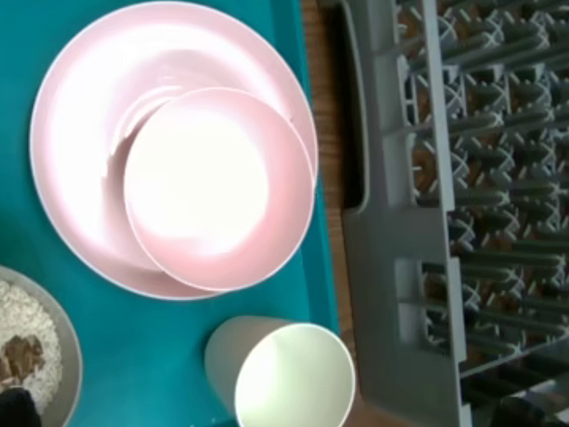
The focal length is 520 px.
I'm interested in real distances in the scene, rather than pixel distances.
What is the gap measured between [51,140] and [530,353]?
0.421 m

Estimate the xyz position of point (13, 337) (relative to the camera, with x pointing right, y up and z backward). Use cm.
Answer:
(-15.0, -6.8, -27.5)

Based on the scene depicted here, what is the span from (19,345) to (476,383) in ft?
1.118

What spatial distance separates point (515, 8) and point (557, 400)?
33.2 centimetres

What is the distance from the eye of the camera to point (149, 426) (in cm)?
33.3

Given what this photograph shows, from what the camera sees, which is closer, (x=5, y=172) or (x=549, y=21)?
(x=5, y=172)

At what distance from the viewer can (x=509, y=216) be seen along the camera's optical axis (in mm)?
445

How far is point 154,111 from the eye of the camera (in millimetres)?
331

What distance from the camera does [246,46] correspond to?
13.65 inches

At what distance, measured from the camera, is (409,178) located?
34.8 cm

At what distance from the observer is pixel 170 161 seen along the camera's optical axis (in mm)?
335

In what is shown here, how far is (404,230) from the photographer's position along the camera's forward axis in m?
0.349

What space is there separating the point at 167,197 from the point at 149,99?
64mm

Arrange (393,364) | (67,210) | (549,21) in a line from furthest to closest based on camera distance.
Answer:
(549,21), (393,364), (67,210)

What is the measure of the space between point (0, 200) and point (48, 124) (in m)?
0.053

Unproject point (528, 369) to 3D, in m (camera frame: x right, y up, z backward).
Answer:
(0.207, -0.132, -0.437)

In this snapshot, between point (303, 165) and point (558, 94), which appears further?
point (558, 94)

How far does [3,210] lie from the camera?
0.969 feet

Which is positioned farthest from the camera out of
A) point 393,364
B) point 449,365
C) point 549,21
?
point 549,21

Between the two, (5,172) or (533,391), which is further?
(533,391)

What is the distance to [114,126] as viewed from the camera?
0.319m

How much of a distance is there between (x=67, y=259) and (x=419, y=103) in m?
0.244

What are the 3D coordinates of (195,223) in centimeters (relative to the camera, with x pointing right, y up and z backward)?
(-6.0, -0.7, -34.3)
